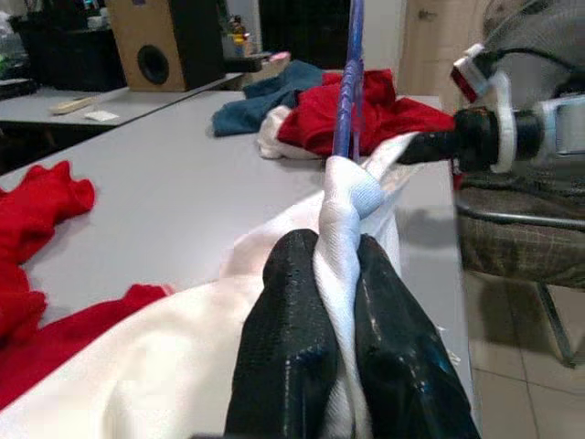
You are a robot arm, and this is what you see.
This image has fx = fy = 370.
<question>Using depth, how far is the spot at 88,200 from the spot at 15,226?
1. 0.255 m 2. 0.120 m 3. 1.136 m 4. 0.538 m</question>
<answer>2</answer>
<question>Estimate the camera's range to the spot at 549,16.
1. 0.186 m 2. 0.086 m 3. 0.402 m 4. 0.870 m</question>
<answer>4</answer>
<question>Tell me how far into the scene the spot at 15,226 sits, measured from the camera.
1. 0.253 m 2. 0.399 m 3. 0.161 m 4. 0.102 m</question>
<answer>2</answer>
<question>How far does the spot at 416,115 lie from the point of view of this shot?
1. 0.458 m 2. 0.675 m</question>
<answer>2</answer>
<question>Straight-line distance, the spot at 528,123 to the spot at 256,149?
1. 0.152 m 2. 0.780 m 3. 0.452 m 4. 0.262 m</question>
<answer>3</answer>
<question>How far is the spot at 549,16 from the spot at 416,115?
1. 0.515 m 2. 0.241 m 3. 0.113 m 4. 0.053 m</question>
<answer>1</answer>
<question>Given the spot at 529,127 and the spot at 256,149, return the one closer to the camera.
1. the spot at 256,149 2. the spot at 529,127</question>
<answer>2</answer>
